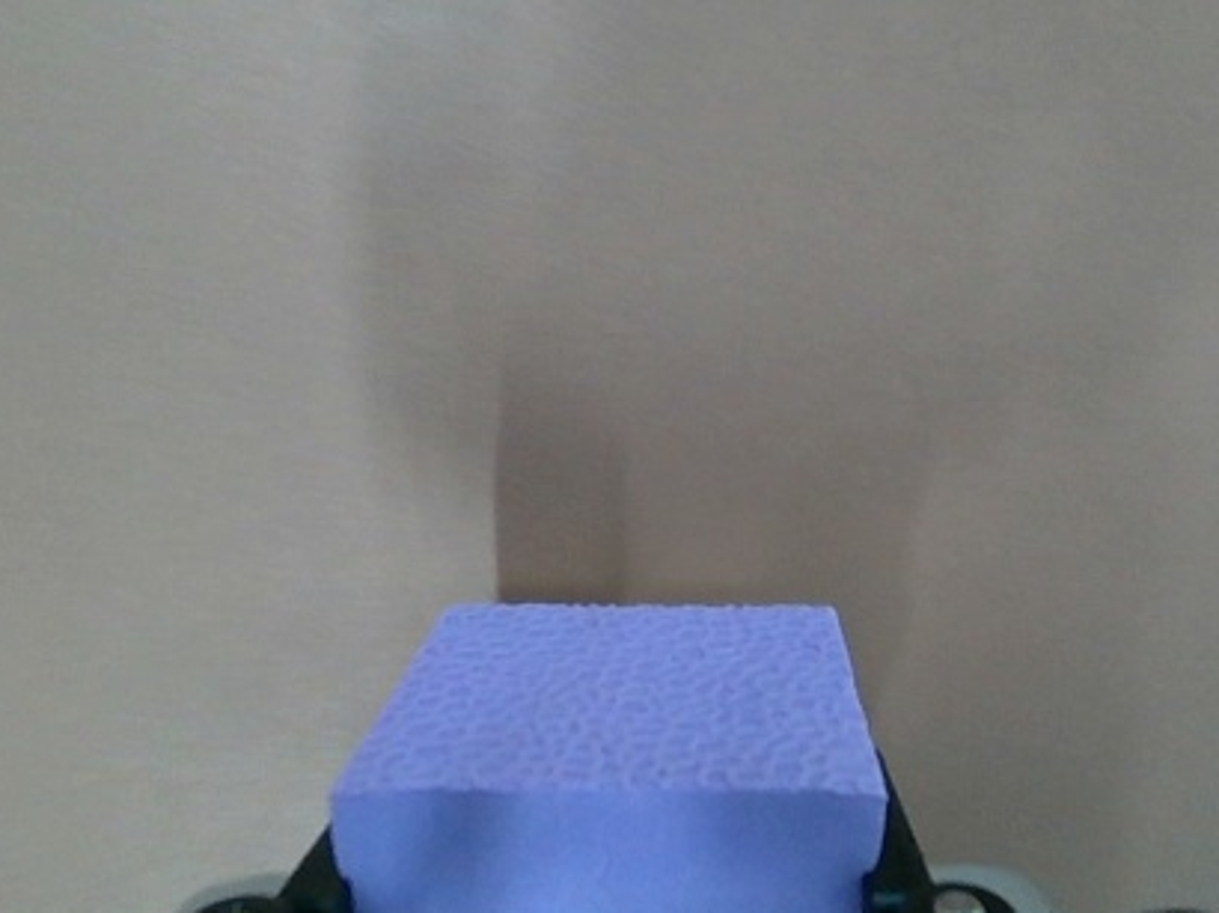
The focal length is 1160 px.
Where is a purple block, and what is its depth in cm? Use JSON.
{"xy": [608, 810], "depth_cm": 12.2}
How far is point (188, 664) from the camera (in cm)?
19.6
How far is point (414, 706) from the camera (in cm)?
13.9
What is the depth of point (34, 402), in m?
0.19
